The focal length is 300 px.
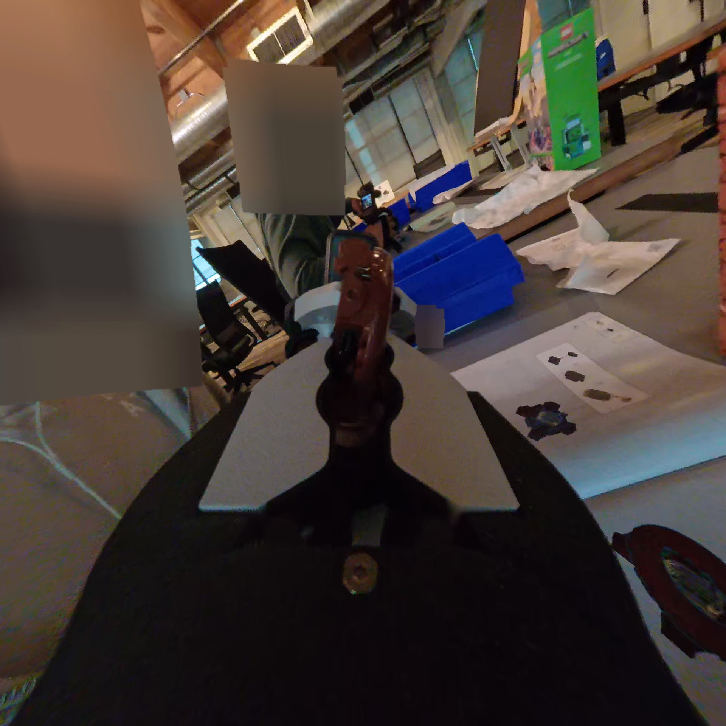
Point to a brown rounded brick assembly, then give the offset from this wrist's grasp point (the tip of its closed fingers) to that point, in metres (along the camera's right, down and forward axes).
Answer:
(361, 290), offset (0.001, -0.015, -0.035)

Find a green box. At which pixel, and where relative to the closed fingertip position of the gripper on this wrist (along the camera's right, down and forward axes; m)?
(565, 90), offset (0.422, -0.555, 0.488)

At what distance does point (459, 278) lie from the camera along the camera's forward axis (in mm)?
401

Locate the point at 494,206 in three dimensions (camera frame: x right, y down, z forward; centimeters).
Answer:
(31.9, -38.0, 74.0)

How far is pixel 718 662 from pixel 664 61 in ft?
8.69

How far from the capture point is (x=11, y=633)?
13.7cm

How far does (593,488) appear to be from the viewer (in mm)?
196

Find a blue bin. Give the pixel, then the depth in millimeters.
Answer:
[463,275], 399 millimeters

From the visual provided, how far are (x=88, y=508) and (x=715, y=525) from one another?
33.8 cm

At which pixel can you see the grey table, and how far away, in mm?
(648, 306), 302 mm

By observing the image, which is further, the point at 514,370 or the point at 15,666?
the point at 514,370

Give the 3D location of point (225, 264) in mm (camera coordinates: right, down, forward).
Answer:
(-468, -336, 1039)

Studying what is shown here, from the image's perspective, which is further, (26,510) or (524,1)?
(524,1)

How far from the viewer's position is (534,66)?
66.2 centimetres

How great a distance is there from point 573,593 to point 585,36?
0.94 metres

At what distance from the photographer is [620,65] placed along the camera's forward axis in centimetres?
410.4

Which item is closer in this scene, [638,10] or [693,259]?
[693,259]

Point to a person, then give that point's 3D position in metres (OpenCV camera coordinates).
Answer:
(298, 251), at (-0.179, -0.310, 0.848)

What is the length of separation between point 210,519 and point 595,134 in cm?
96.1

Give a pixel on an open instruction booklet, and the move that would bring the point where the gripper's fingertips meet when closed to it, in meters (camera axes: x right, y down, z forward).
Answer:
(589, 396), offset (0.188, 0.038, 0.109)

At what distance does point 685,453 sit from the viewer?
0.18 m

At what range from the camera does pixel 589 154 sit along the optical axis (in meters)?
0.68

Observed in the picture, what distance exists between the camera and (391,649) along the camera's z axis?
42mm
